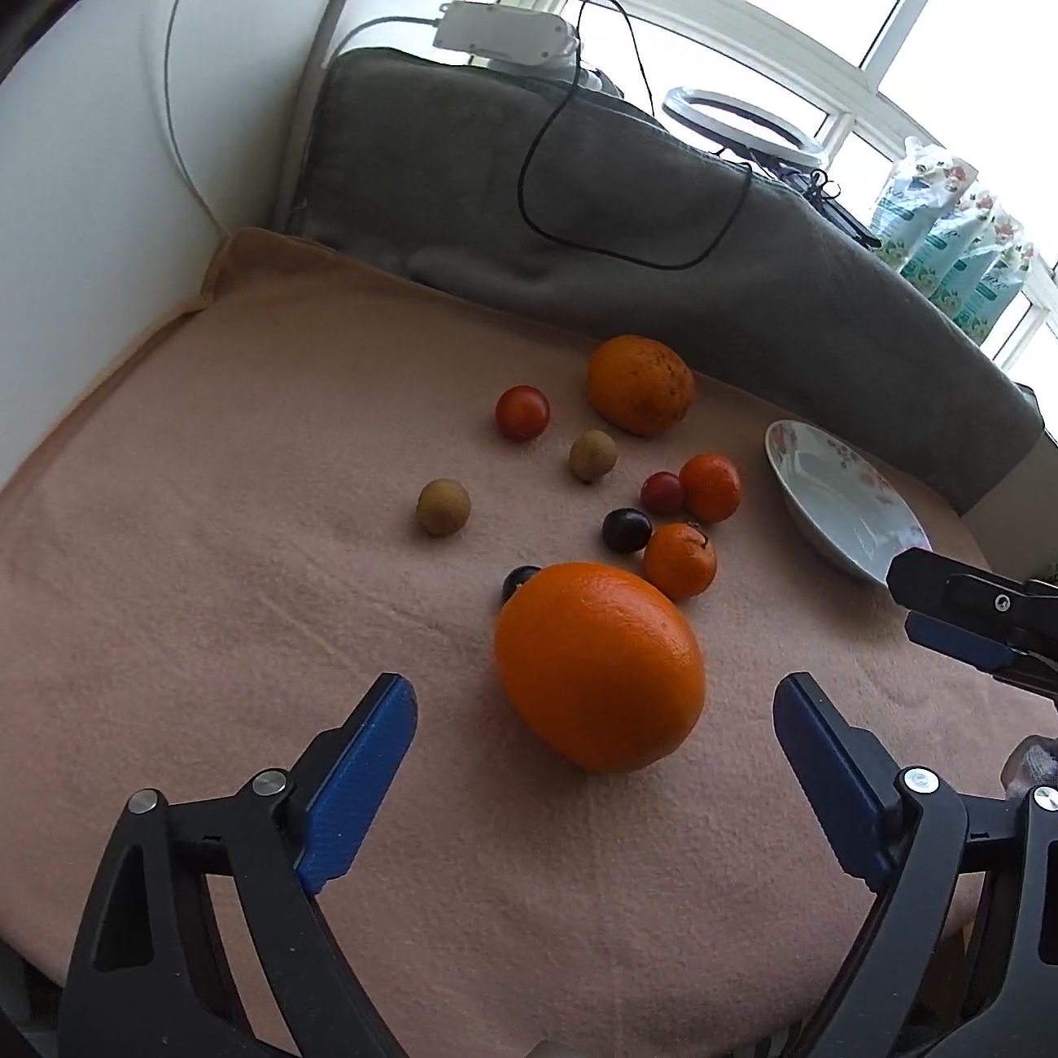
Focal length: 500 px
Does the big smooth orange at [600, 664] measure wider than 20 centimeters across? No
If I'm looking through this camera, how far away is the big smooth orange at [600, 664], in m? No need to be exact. 0.14 meters
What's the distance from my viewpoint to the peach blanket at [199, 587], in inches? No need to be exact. 6 inches
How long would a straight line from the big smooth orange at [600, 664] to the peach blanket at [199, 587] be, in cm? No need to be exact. 15 centimeters
